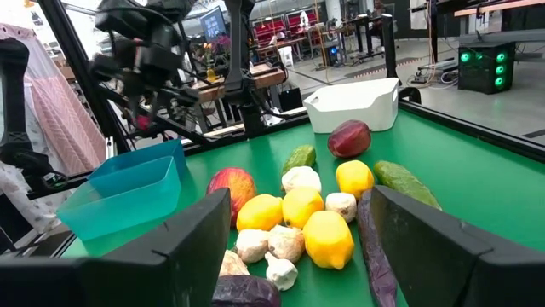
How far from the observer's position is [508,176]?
14.23 inches

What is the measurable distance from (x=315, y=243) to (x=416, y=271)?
0.710 feet

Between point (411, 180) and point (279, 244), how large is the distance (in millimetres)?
180

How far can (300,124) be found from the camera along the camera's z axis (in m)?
0.801

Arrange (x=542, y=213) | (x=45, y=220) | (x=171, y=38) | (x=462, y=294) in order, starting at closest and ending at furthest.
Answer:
(x=462, y=294) → (x=542, y=213) → (x=171, y=38) → (x=45, y=220)

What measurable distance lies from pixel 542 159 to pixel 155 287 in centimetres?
49.7

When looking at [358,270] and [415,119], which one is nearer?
[358,270]

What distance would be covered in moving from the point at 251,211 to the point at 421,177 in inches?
10.07

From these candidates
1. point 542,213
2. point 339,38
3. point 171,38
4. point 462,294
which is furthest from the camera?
point 339,38

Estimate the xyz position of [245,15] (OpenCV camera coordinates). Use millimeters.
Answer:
(-70, -359, 716)

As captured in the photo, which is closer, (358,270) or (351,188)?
(358,270)

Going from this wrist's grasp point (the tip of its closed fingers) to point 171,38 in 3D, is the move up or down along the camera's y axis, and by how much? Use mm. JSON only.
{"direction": "up", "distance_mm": 238}

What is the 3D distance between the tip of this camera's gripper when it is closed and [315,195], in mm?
260

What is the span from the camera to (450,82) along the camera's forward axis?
384.3 cm

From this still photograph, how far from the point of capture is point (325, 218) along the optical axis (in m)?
0.306

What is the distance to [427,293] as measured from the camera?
7.3cm

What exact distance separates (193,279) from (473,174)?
0.435m

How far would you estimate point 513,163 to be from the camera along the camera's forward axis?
383 millimetres

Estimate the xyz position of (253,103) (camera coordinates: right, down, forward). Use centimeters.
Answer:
(-5.1, -13.2, 73.6)

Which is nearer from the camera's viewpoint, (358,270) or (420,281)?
(420,281)

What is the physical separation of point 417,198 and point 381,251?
0.085m

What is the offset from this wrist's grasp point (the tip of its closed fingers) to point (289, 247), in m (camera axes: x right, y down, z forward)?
(0.008, 0.087, 0.196)

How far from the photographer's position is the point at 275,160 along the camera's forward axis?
612mm

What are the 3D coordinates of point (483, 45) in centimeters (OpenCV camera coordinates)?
(242.9, -123.5, 313.0)

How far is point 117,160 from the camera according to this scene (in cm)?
70.6

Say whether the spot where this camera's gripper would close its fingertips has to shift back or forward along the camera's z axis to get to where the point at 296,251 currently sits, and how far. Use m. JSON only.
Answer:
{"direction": "forward", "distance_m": 0.198}

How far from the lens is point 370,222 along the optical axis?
304 mm
